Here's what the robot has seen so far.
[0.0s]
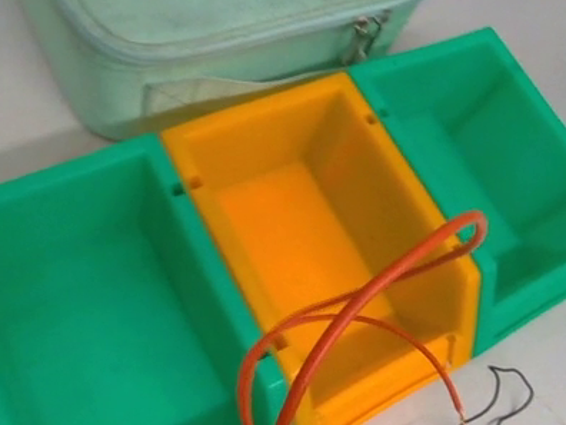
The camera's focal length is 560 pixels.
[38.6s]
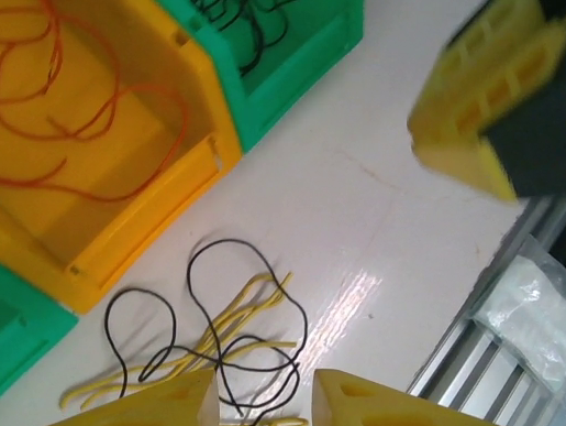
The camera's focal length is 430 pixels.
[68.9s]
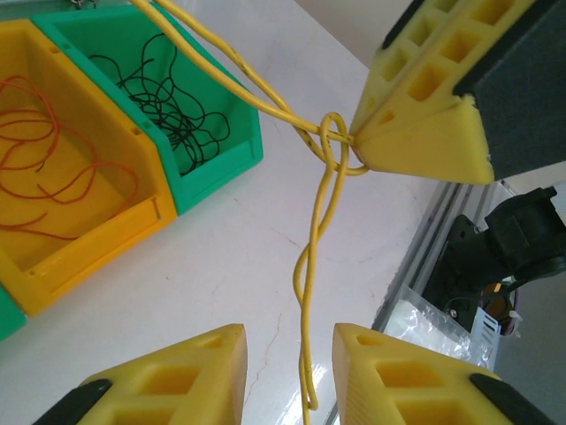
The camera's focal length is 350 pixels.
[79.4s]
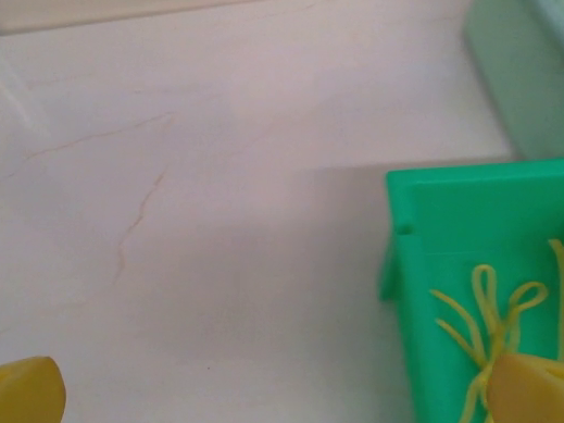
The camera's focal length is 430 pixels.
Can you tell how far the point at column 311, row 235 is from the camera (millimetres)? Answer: 291 mm
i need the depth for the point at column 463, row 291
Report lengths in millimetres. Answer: 257 mm
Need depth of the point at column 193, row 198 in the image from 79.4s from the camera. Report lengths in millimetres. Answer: 316 mm
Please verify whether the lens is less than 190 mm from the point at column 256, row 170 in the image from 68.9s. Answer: no
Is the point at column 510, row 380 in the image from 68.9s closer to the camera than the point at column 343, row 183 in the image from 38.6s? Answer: no
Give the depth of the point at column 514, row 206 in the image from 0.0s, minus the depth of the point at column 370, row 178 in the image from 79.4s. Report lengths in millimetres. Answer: 92 mm
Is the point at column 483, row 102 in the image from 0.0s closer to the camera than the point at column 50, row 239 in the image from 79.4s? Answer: no
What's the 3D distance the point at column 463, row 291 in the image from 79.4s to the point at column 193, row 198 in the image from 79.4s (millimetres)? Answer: 192 mm
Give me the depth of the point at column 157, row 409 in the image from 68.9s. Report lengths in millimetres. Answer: 58 mm
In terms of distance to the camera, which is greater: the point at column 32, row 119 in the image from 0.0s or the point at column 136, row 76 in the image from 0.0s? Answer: the point at column 32, row 119 in the image from 0.0s
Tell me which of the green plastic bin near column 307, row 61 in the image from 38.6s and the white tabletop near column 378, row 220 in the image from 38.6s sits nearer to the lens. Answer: the green plastic bin
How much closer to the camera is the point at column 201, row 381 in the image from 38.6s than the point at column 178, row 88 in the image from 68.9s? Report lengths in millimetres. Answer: 288 mm
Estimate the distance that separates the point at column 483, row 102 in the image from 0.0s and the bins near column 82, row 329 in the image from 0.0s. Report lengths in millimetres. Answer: 300 mm
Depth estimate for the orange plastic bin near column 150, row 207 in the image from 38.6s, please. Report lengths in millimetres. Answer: 207 mm
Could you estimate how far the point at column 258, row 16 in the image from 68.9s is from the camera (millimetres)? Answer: 565 mm
